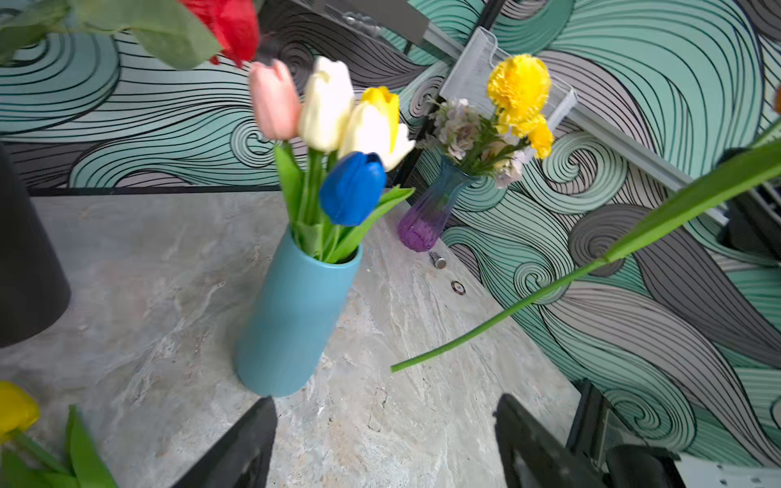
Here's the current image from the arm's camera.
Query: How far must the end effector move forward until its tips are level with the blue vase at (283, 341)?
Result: About 14.7 centimetres
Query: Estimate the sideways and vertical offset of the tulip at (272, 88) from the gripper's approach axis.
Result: 7.2 centimetres left, 9.5 centimetres up
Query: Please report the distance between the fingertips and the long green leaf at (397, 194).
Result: About 17.2 centimetres
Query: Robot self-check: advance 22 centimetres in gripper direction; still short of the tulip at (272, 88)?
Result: No
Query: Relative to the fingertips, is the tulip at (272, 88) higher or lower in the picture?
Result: Higher
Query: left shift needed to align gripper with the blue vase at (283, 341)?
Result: Yes
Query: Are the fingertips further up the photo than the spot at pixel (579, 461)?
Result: Yes
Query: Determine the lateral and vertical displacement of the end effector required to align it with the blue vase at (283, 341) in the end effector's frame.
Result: 10.4 centimetres left, 11.7 centimetres down
